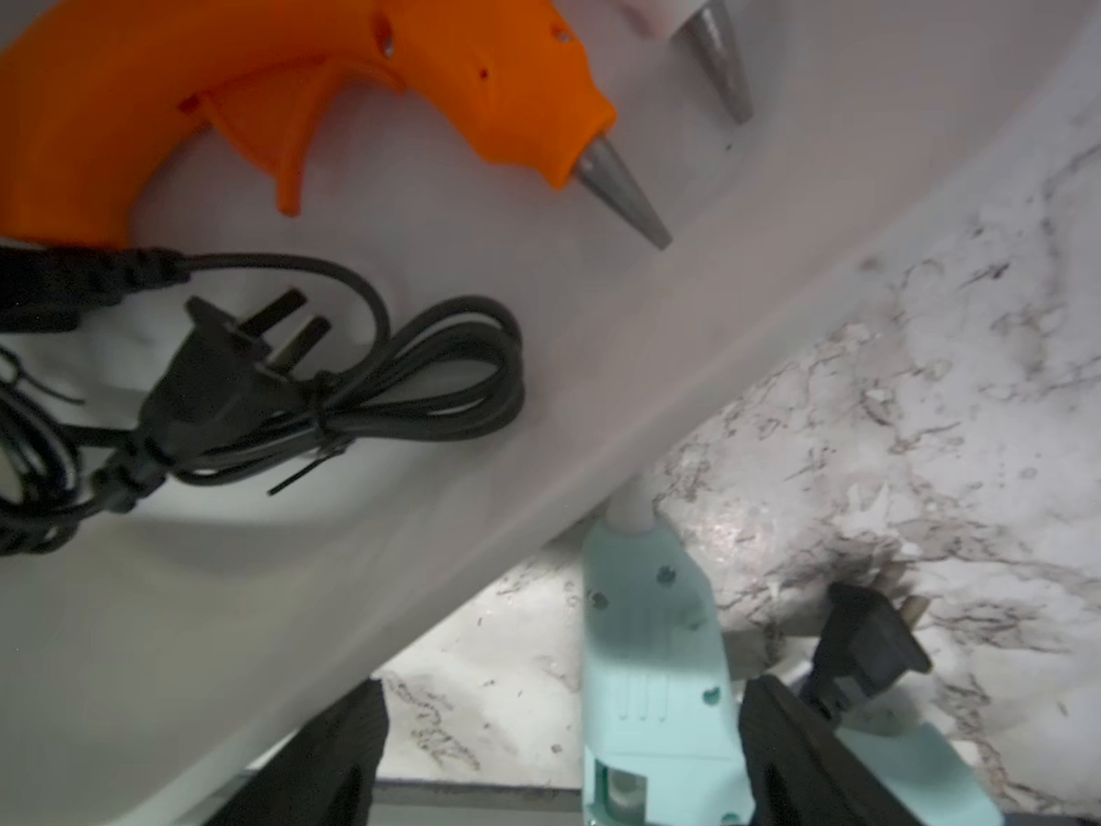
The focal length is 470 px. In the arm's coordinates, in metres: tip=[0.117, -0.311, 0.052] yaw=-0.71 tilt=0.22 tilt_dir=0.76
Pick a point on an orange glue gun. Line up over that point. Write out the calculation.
Orange glue gun: pixel (119, 74)
Spot straight below the gripper: (550, 578)
Error right in the image ≈ -0.082 m
Error up in the image ≈ 0.112 m
Image right, in the arm's axes = (cos(yaw), sin(yaw)) = (cos(-0.71), sin(-0.71)) = (0.758, -0.652)
Image up, in the arm's axes = (-sin(yaw), cos(yaw)) = (0.652, 0.758)
Move = error right × image right + error up × image up = -0.082 × (0.758, -0.652) + 0.112 × (0.652, 0.758) = (0.011, 0.138) m
Target = tip + move = (0.117, -0.311) + (0.011, 0.138) = (0.128, -0.173) m
Length of the move = √(0.011² + 0.138²) = 0.138 m
Already lined up (within 0.02 m)? 0.138 ≥ 0.02, so no
